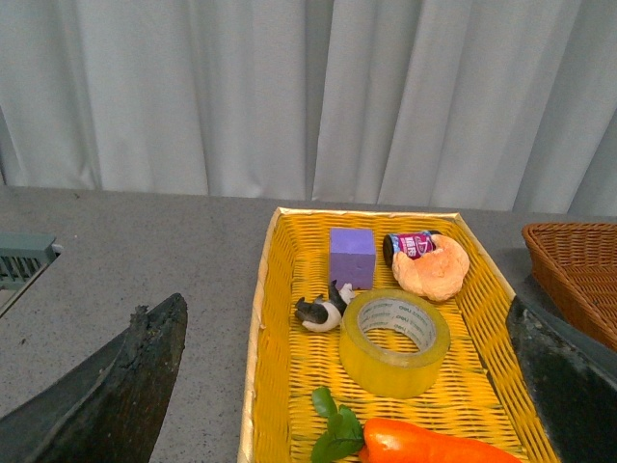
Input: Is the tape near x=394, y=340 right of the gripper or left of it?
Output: right
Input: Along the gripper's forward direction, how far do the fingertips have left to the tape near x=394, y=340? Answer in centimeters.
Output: 24.8 cm
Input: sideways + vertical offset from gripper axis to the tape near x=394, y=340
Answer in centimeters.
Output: 9.1 cm to the right, then 26.0 cm down
